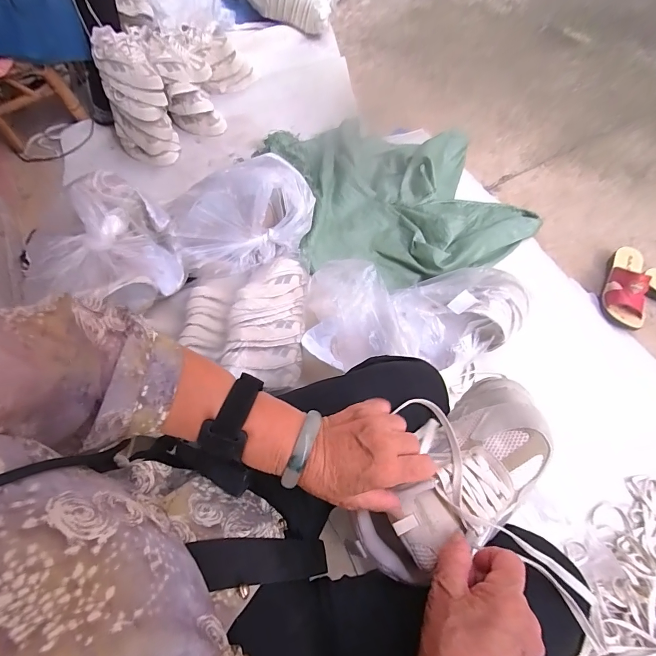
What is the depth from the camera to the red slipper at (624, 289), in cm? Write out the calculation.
Edge pixels: (630, 247), (619, 326)
Physical size across the view ~ 19.5 cm
Apparent size = sqrt((630 - 619)**2 + (326 - 247)**2) = 80 px
Focal length ~ 360 px
Distance from the camera = focal length * physical size / apparent size = 360 * 19.5 / 80 = 87.8 cm
